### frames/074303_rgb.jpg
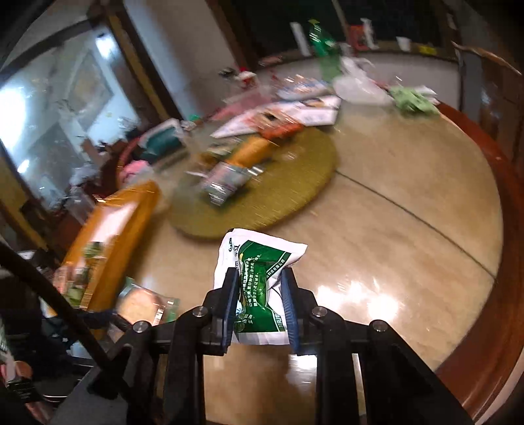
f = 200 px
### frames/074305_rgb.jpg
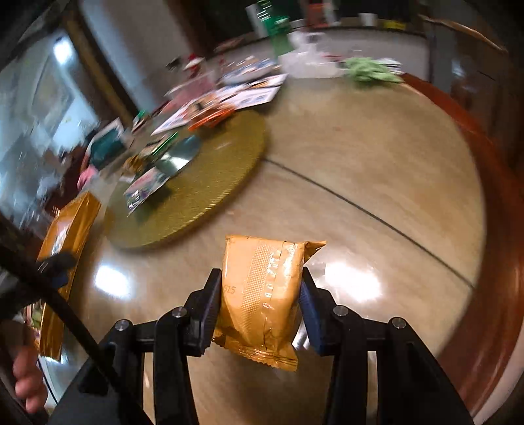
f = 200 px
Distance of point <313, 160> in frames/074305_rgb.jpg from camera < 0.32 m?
yes

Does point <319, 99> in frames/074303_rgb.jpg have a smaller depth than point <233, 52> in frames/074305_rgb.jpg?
yes

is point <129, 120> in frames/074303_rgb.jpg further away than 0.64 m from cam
yes

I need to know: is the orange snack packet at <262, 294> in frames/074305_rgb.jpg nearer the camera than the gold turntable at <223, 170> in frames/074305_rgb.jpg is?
yes

